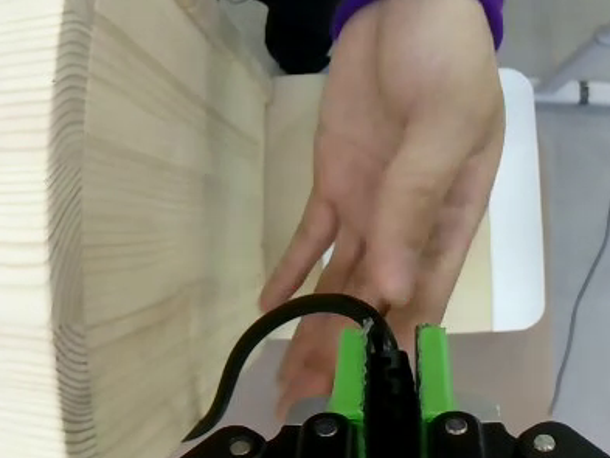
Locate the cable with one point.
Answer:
(376, 351)

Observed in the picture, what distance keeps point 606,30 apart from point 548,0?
55.6cm

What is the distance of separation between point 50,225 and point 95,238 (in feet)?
0.08

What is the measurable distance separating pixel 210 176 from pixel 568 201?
4.145 ft

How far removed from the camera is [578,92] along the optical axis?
1.28 m

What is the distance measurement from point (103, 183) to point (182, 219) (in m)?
0.07

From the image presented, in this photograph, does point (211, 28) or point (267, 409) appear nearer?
point (211, 28)

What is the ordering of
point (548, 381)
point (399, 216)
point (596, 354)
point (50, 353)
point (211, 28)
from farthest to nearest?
1. point (596, 354)
2. point (548, 381)
3. point (211, 28)
4. point (399, 216)
5. point (50, 353)

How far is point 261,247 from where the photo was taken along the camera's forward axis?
0.40m

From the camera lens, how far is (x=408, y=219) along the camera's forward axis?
0.19 meters

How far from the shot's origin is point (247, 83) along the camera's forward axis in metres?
0.35

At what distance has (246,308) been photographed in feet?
1.16

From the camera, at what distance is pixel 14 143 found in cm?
13.1

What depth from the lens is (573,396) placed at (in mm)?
1307

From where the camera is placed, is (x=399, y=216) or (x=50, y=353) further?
(x=399, y=216)

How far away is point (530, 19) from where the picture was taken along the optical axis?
1311mm

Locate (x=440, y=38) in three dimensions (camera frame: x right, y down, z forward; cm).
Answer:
(4.7, -6.8, 18.8)

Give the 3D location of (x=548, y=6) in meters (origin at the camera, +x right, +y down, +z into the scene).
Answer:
(0.634, -0.592, 1.306)
